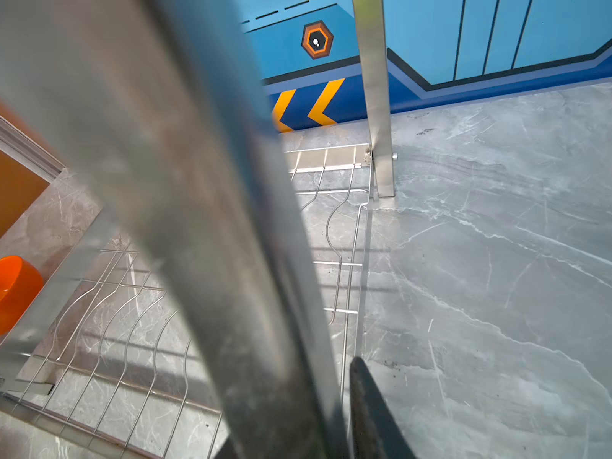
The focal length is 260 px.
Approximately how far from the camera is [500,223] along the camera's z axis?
0.254 m

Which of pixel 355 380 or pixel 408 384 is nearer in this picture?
pixel 355 380

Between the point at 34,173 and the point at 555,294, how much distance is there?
102.8cm

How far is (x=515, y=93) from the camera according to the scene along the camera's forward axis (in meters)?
0.352

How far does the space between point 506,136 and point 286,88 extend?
329mm

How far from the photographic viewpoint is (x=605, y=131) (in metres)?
0.272

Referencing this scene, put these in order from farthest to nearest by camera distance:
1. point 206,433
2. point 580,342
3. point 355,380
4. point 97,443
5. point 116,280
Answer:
point 116,280, point 97,443, point 206,433, point 580,342, point 355,380

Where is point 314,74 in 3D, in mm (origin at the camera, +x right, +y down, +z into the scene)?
(14, -232, 407)

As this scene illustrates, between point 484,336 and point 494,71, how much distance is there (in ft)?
1.149

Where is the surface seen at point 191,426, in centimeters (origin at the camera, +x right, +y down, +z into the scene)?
(-10.6, 17.1, 24.7)

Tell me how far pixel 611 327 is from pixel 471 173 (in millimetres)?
174

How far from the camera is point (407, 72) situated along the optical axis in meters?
0.380

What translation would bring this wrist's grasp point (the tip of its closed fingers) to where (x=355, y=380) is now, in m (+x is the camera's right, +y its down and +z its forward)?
(0.011, -0.005, -0.015)

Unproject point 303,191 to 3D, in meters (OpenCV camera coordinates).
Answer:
(-0.003, -0.051, 0.367)

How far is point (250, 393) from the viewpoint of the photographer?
0.202 ft

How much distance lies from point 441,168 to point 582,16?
23.7cm

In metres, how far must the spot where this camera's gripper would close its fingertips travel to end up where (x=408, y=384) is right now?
0.155

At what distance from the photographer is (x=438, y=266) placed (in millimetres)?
251

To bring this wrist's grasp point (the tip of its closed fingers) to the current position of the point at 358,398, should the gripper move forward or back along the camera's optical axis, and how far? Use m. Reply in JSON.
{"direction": "back", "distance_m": 0.022}

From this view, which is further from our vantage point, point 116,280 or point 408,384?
point 116,280

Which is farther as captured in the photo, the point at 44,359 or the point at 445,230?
the point at 44,359

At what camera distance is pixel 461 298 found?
230mm

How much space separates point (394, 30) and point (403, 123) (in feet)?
0.377

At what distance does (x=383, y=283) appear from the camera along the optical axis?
26.0cm

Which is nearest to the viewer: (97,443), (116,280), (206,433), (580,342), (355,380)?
(355,380)

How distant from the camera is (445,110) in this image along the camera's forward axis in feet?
1.201

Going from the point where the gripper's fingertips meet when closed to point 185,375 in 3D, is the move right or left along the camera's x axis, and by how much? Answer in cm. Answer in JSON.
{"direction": "left", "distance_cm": 12.9}
